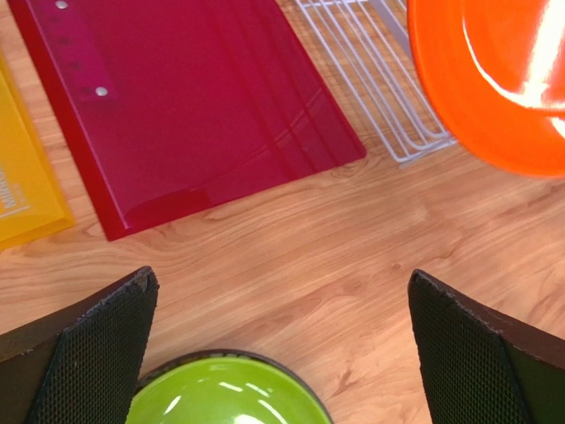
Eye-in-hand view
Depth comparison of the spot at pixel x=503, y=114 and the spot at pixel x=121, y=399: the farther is the spot at pixel x=503, y=114.
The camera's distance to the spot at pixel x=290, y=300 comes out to 32.8 cm.
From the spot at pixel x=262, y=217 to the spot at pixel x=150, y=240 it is 8.9 cm.
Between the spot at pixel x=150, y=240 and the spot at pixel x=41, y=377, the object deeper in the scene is the spot at pixel x=150, y=240.
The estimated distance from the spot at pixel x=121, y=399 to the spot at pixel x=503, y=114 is 17.3 cm.
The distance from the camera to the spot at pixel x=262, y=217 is 35.0 cm.
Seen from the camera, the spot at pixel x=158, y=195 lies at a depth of 31.8 cm.
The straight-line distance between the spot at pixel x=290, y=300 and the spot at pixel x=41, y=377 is 25.8 cm.
